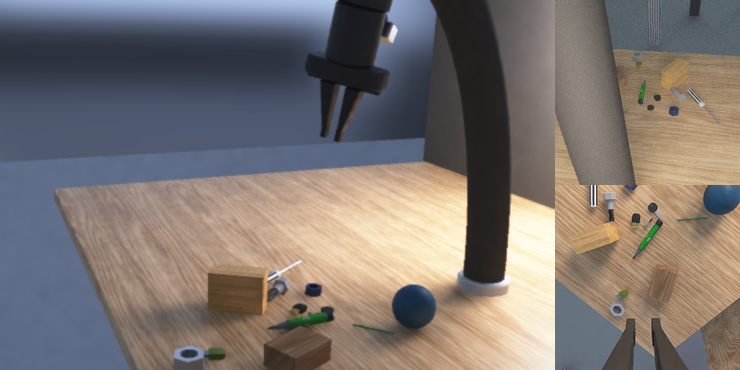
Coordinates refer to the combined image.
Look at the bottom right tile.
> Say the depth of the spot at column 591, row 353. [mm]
The depth is 1602 mm.
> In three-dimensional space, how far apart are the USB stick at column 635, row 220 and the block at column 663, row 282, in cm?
Around 15.7 cm, point to point.
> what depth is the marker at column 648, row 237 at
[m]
Approximately 0.411 m.
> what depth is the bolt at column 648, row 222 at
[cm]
The bolt at column 648, row 222 sits about 40.7 cm away.
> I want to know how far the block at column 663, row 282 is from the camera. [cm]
It's roughly 42.6 cm from the lens.
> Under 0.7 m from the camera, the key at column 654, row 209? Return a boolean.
True
